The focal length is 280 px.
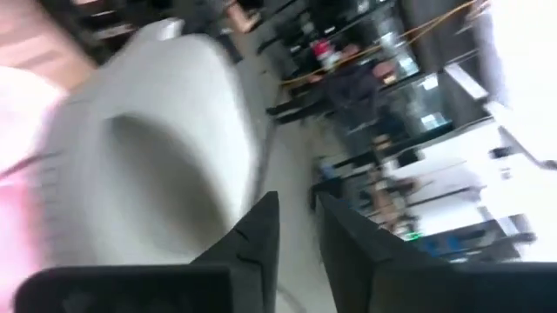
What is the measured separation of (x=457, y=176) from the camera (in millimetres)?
4032

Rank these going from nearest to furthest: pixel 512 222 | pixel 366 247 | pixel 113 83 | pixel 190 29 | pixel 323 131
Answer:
pixel 366 247
pixel 113 83
pixel 190 29
pixel 512 222
pixel 323 131

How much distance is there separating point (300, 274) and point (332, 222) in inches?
117.53

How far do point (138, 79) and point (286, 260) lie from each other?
9.158ft

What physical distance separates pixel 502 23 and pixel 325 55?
2171 millimetres

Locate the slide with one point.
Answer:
(165, 138)

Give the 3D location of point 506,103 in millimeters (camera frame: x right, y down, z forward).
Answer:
(2837, -633, 3453)

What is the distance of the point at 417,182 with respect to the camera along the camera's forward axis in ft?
13.63

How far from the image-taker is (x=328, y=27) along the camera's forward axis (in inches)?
170.19

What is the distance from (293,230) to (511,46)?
10.768 ft

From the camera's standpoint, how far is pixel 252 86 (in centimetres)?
358.3

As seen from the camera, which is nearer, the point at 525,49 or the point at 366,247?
the point at 366,247

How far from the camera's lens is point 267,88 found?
4019 millimetres

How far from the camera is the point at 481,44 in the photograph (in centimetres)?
370.9

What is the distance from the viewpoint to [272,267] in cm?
8.2

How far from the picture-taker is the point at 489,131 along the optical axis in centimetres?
392.1

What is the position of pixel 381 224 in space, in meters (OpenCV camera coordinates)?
(1.219, 0.815, 3.279)

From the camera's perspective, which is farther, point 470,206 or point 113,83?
point 470,206
